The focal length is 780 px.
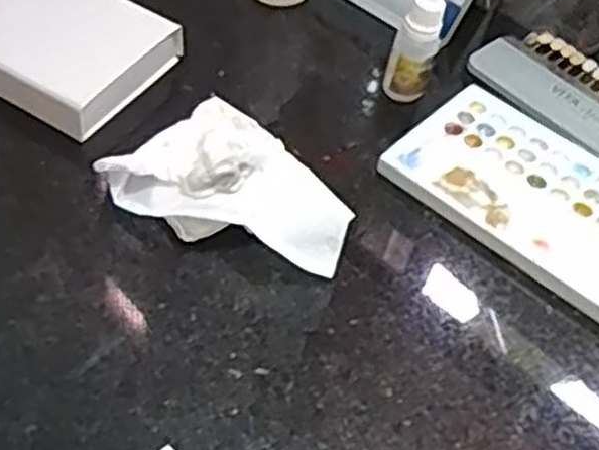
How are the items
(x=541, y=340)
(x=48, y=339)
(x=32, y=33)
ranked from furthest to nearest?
1. (x=32, y=33)
2. (x=541, y=340)
3. (x=48, y=339)

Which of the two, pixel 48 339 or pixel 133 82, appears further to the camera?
pixel 133 82

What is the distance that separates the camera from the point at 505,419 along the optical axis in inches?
13.88

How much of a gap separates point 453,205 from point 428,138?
48 mm

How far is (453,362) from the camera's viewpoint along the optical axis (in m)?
0.367

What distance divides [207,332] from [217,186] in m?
0.075

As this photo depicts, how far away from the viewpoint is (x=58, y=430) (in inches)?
12.66

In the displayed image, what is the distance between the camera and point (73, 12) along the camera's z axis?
1.492 ft

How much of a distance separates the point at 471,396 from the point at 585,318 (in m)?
0.079

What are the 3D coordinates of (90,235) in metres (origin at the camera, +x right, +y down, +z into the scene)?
(-0.104, 0.005, 0.385)

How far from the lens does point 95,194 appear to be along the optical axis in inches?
15.63

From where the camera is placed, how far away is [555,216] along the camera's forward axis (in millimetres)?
421

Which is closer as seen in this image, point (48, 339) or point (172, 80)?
point (48, 339)

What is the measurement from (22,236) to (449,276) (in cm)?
21.2

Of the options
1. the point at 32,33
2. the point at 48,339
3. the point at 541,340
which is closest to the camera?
the point at 48,339

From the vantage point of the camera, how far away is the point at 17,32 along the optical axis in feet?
1.439

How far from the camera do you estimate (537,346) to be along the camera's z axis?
0.379 m

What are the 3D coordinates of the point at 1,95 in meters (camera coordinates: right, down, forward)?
(-0.171, -0.074, 0.439)

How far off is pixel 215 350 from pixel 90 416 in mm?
61

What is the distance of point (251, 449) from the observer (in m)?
0.328

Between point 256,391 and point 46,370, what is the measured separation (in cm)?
9.1

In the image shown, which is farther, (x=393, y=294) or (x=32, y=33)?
(x=32, y=33)

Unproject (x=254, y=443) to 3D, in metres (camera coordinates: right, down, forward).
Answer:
(-0.019, 0.091, 0.329)
